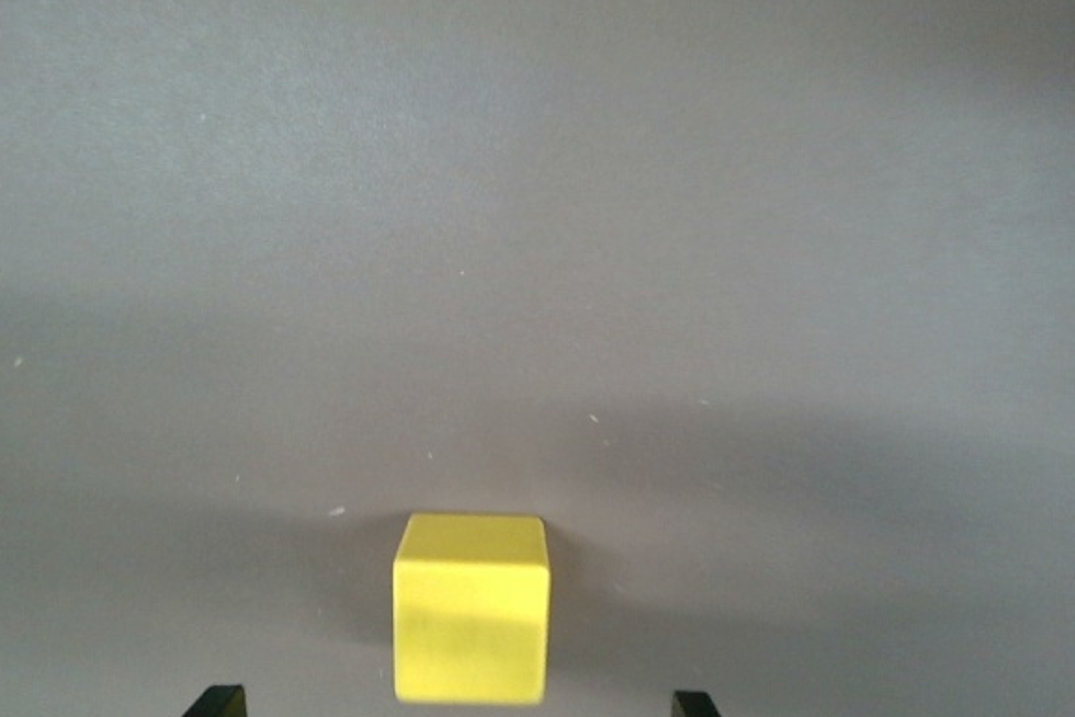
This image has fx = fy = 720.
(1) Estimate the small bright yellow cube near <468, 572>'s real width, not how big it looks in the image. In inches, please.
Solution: 1.9 in.
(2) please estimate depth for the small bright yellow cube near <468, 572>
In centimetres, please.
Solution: 22.5 cm.
